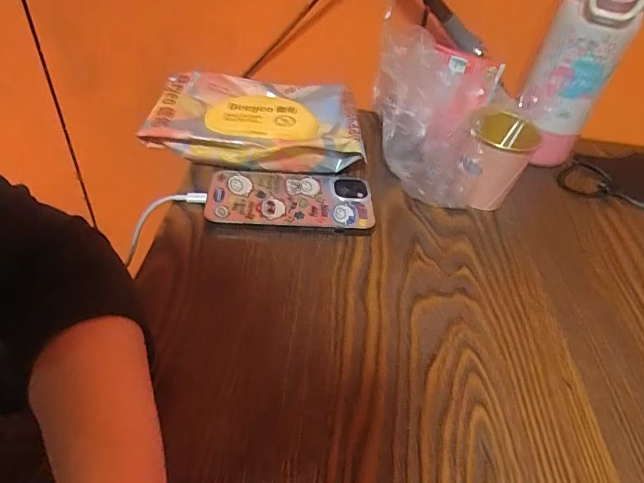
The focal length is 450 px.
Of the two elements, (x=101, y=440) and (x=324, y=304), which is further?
(x=324, y=304)

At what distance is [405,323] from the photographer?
0.33m

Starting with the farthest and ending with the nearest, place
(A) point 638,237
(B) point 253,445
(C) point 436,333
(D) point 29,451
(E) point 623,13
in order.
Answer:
(D) point 29,451 > (A) point 638,237 > (E) point 623,13 > (C) point 436,333 > (B) point 253,445

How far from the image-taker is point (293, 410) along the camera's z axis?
28.0cm

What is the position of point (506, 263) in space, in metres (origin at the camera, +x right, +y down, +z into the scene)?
(0.158, 0.019, 0.388)

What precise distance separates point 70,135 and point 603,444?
26.49 inches

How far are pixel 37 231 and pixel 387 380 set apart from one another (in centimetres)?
23.5

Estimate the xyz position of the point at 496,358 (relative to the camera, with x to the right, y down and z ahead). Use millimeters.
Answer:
(123, 82, 318)

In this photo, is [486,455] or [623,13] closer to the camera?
[486,455]

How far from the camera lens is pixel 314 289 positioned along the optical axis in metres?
0.35

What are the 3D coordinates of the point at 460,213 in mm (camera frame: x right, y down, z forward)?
(133, -27, 435)

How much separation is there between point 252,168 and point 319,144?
0.07 meters

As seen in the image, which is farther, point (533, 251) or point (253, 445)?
point (533, 251)

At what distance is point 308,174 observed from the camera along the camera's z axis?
0.44 m

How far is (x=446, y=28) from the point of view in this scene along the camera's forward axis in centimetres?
47.9

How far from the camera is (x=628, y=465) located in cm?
27.3

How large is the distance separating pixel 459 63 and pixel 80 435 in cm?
45.7

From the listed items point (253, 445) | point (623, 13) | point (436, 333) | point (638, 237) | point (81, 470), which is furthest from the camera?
point (638, 237)

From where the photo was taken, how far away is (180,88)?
479 mm

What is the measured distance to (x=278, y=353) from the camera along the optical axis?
0.31 metres

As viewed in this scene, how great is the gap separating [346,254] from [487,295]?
0.12 m

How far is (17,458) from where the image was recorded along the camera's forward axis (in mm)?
462

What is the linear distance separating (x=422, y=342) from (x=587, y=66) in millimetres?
303
